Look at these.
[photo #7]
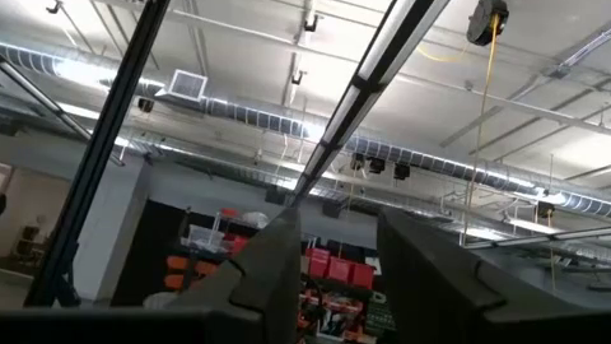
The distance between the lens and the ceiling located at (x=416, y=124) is 3.5 m.
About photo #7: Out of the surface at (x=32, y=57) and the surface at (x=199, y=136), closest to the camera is the surface at (x=32, y=57).
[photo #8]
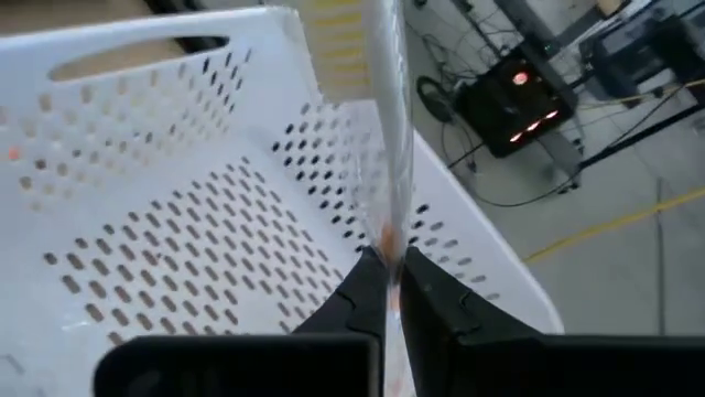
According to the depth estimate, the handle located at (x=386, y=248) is 0.1 m from the camera.
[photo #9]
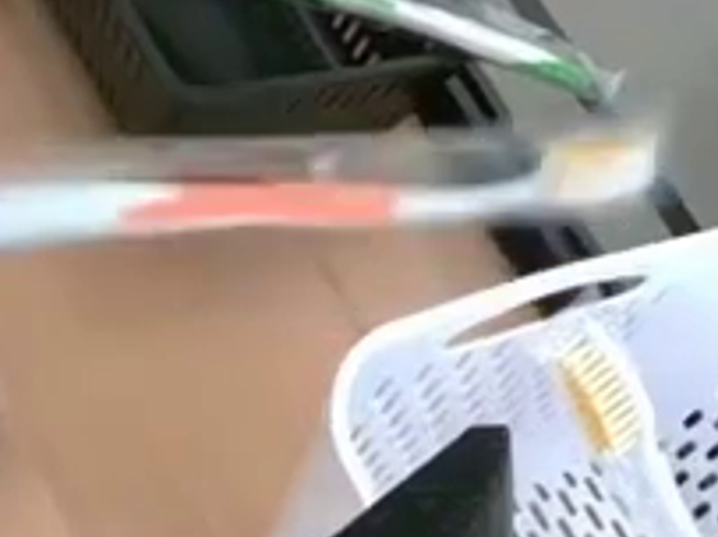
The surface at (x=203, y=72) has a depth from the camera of 0.4 m.
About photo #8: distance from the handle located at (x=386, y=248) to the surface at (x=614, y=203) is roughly 3.5 m
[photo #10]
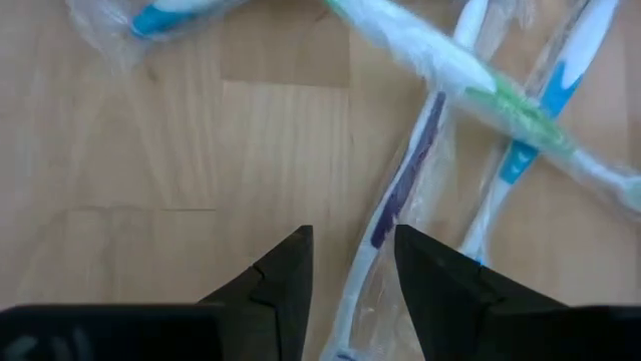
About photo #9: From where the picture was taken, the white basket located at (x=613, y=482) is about 0.3 m away.
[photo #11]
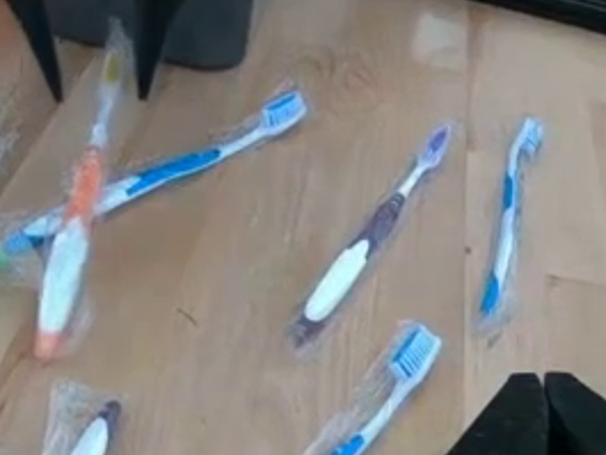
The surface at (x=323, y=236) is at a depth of 0.4 m.
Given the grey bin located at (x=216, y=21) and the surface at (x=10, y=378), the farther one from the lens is the grey bin located at (x=216, y=21).
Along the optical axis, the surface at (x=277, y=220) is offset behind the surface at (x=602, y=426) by 0.3 m.
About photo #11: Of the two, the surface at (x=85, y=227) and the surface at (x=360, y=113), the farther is the surface at (x=360, y=113).
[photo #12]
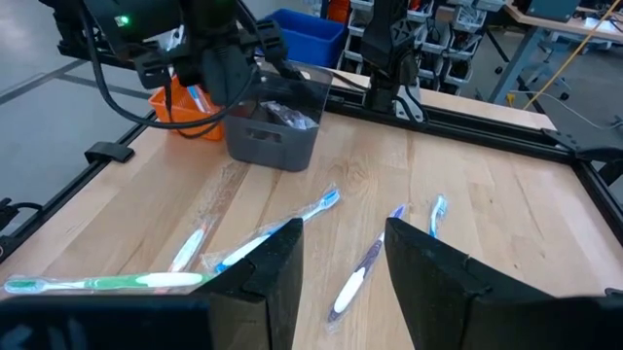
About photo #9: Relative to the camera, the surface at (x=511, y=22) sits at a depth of 0.3 m.
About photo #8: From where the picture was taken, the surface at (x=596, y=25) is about 1.9 m away.
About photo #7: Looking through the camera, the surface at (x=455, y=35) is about 2.5 m away.
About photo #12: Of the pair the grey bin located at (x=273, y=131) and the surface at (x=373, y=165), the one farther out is the surface at (x=373, y=165).
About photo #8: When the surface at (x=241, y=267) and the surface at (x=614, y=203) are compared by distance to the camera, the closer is the surface at (x=241, y=267).
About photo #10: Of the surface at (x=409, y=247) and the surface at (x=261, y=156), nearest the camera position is the surface at (x=409, y=247).
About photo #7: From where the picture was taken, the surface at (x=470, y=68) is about 2.7 m away.
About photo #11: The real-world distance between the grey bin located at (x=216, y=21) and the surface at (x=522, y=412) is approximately 0.4 m.
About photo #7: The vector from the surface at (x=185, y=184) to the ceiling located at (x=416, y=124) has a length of 2.8 m.
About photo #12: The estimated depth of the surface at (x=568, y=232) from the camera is 0.4 m.
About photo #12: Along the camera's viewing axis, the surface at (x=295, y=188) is 0.4 m out.
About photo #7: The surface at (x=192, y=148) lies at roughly 4.5 m from the camera.
